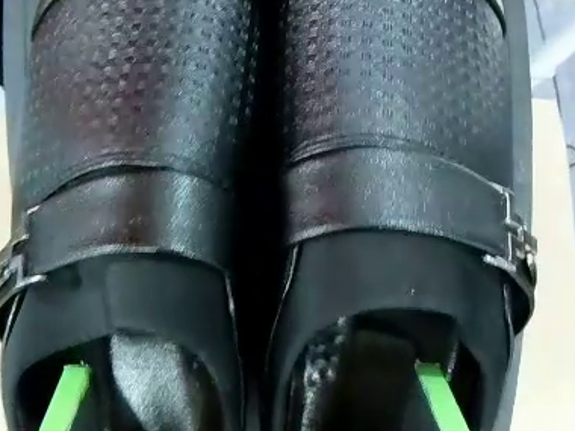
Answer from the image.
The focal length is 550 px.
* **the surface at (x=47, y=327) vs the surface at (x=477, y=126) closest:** surface at (x=47, y=327)
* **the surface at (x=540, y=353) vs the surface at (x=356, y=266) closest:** surface at (x=356, y=266)
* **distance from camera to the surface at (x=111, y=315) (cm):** 11.1
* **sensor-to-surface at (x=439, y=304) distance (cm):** 11.4
